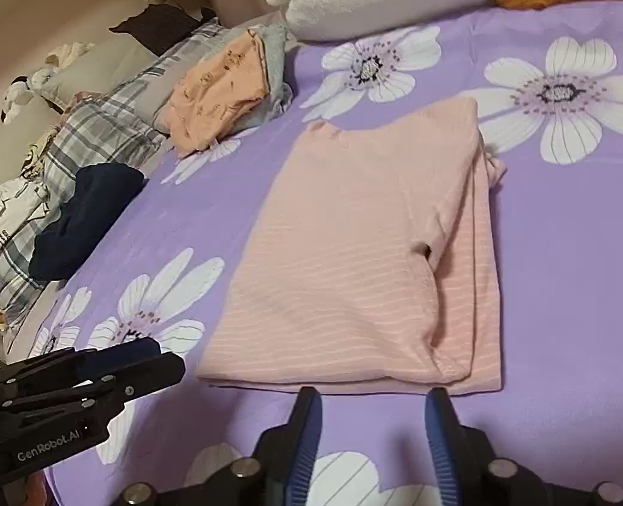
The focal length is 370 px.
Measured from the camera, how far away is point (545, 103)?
29.2 cm

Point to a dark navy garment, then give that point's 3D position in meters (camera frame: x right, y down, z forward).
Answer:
(85, 212), at (-0.501, -0.105, 0.702)

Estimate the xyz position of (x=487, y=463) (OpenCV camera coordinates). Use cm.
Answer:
(4.1, 5.0, 7.0)

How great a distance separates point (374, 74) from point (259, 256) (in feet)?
1.282

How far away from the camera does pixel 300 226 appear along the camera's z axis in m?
0.268

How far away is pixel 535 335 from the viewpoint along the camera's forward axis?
154mm

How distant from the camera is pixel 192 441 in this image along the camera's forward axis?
0.221 metres

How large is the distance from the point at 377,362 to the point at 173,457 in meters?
0.167

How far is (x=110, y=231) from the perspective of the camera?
0.718 meters

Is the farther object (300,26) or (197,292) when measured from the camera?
(300,26)

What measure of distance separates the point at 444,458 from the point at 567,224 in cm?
18.2

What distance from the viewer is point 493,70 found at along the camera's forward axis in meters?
0.380

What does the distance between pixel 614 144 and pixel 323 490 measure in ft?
1.059

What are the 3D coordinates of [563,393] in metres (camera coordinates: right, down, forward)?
(0.111, 0.060, 0.127)

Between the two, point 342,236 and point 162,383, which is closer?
point 162,383

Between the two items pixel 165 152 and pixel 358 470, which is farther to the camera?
pixel 165 152

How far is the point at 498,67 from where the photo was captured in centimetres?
37.8

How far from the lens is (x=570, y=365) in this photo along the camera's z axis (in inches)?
5.25
